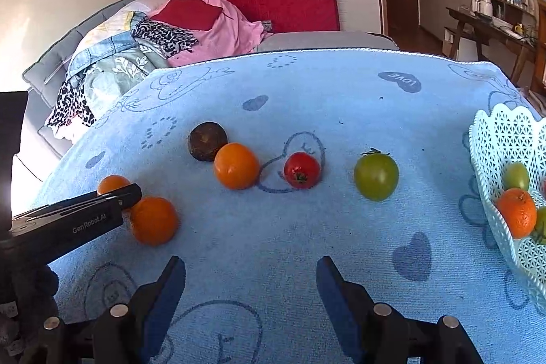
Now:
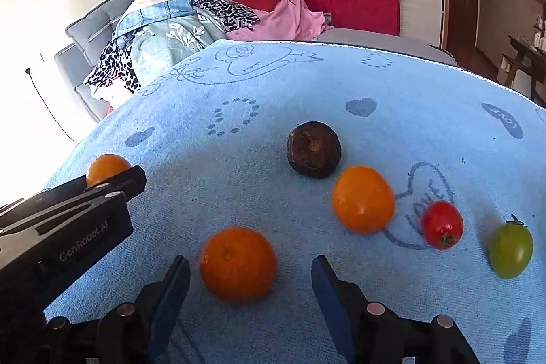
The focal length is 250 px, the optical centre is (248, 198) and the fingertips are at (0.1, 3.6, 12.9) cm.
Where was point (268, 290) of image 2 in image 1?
[170, 231]
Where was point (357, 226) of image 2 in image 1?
[230, 183]
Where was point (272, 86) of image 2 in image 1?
[188, 102]
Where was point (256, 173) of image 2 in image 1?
[171, 166]
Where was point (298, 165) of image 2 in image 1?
[195, 154]
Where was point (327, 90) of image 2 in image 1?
[231, 96]
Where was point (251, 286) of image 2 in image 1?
[158, 229]
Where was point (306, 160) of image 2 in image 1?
[200, 149]
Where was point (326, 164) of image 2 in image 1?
[214, 149]
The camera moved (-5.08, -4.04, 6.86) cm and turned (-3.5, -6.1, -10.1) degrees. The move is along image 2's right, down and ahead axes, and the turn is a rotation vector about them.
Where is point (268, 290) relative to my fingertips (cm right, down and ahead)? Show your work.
Same point in image 1: (170, 231)
Lens distortion: small
Corrected for the turn = (170, 231) rotated by (3.5, 6.1, 10.1) degrees = (195, 204)
Parallax in y = 204 − 290 = -86 px
Pixels from centre = 204 − 198 = 6 px
Depth = (focal length × move down − pixels from centre × move ahead) ÷ parallax = (250 × (-4.04) − 6 × 6.86) ÷ (-86) = (-1010 − 41.16) ÷ (-86) = -1051.16 ÷ (-86) = 12.2 cm
Right of the camera ≈ 1.0 cm
Down from the camera ≈ 4.7 cm
Offset = (right, down, depth) − fingertips = (1.0, 4.7, 12.2) − (0.1, 3.6, 12.9) = (0.9, 1.1, -0.7) cm
Would closing now pinch that exact spot? yes
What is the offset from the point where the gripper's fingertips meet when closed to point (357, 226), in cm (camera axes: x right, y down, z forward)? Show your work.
Same point in image 1: (230, 183)
Lens distortion: too large to triangulate
Depth ≈ 13.0 cm
Right of the camera ≈ 6.1 cm
Down from the camera ≈ 1.5 cm
Offset = (right, down, depth) − fingertips = (6.1, 1.5, 13.0) − (0.1, 3.6, 12.9) = (6.0, -2.1, 0.1) cm
Would closing now pinch that exact spot? no
